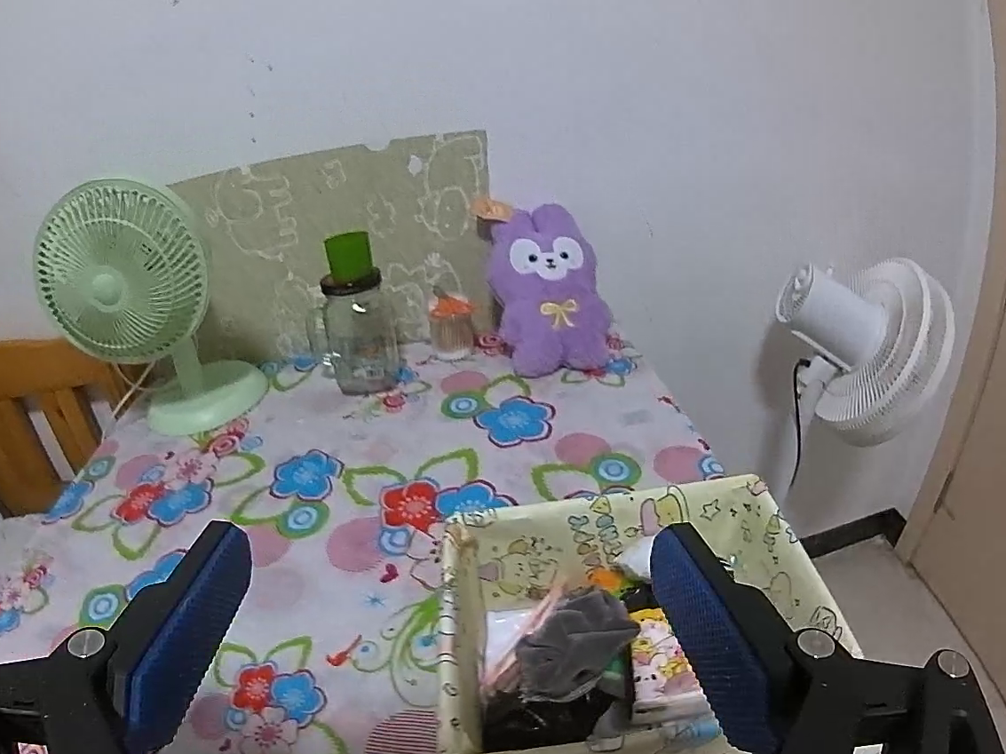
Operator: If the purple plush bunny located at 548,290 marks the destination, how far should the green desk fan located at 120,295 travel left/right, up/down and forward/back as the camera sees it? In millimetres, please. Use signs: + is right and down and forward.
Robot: (451, -17, 143)
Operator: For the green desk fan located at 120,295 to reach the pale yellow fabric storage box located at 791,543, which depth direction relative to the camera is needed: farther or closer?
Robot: closer
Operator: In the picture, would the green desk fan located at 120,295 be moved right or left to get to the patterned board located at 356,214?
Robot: right
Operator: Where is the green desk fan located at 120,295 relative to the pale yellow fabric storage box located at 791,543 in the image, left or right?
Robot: left
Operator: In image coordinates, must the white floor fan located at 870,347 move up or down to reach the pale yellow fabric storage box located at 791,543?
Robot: down
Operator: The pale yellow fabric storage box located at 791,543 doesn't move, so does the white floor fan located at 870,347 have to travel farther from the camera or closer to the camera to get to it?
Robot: closer
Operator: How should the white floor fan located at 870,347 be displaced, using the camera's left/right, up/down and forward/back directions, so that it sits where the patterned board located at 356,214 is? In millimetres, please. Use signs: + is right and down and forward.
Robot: (-706, -174, 100)
